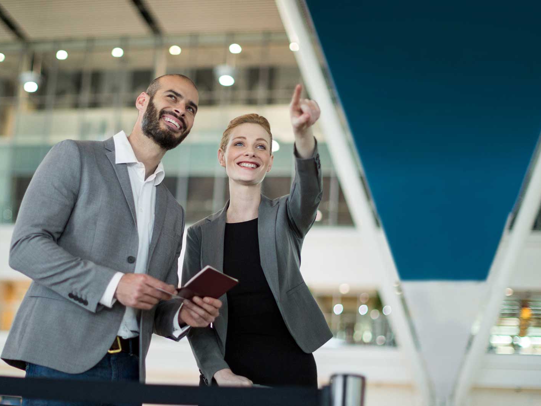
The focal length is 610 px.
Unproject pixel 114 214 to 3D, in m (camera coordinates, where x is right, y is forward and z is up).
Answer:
(-0.72, 2.82, -0.05)

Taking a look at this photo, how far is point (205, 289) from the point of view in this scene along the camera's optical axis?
269 cm

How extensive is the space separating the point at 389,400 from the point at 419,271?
606 centimetres

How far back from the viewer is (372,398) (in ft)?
54.8

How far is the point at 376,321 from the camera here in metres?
18.1

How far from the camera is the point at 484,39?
9.79m

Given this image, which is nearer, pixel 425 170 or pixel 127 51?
pixel 425 170

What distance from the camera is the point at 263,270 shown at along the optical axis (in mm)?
3090

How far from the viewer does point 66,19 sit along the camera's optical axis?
2141 centimetres

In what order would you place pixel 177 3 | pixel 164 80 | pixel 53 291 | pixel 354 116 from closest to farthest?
1. pixel 53 291
2. pixel 164 80
3. pixel 354 116
4. pixel 177 3

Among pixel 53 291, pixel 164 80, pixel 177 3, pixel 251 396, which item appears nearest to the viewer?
pixel 251 396

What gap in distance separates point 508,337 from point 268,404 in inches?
590

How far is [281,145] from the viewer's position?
2050cm

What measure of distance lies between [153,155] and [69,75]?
2159 centimetres

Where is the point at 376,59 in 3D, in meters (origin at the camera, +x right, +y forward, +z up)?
(1.79, 10.37, 2.41)

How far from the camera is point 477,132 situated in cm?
1043

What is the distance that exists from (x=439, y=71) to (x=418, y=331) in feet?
17.4

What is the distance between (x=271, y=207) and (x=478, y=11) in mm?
7745

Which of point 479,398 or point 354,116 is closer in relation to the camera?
point 354,116

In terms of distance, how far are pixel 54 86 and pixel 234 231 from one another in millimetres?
21656

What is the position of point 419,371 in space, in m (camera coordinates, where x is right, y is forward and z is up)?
(3.14, 12.95, -3.54)

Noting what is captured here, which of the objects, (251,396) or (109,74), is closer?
(251,396)

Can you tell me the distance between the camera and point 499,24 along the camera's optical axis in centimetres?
955
